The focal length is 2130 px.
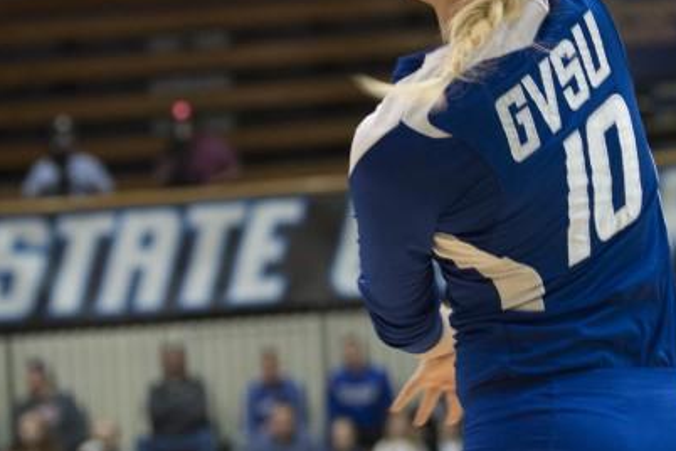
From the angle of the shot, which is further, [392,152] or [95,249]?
[95,249]

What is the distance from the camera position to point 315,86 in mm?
22743

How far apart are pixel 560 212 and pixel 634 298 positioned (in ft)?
0.57

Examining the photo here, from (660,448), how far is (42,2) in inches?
810

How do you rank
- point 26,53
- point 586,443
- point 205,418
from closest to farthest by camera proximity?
point 586,443 → point 205,418 → point 26,53

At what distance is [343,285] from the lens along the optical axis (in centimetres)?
1842

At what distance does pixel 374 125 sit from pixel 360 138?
0.04m

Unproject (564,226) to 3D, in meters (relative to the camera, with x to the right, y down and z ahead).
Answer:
(0.31, 0.00, 2.96)

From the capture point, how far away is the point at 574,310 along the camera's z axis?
297 centimetres

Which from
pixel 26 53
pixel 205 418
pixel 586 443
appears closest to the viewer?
pixel 586 443

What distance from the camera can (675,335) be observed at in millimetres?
3093

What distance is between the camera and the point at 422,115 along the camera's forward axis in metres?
2.89

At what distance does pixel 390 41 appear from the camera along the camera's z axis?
2267 cm

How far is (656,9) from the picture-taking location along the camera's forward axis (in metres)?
22.3

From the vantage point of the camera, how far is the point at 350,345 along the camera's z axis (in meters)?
17.8

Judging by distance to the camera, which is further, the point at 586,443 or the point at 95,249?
the point at 95,249

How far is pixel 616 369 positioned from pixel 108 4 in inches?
803

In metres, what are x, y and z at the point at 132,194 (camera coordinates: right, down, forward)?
(-1.79, -0.27, 18.63)

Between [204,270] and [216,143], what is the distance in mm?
1996

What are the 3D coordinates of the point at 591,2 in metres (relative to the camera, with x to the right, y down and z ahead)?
(0.38, -0.33, 3.18)

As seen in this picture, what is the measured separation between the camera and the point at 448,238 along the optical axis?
299 centimetres

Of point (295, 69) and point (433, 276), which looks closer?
point (433, 276)

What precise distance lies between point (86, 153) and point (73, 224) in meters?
3.73
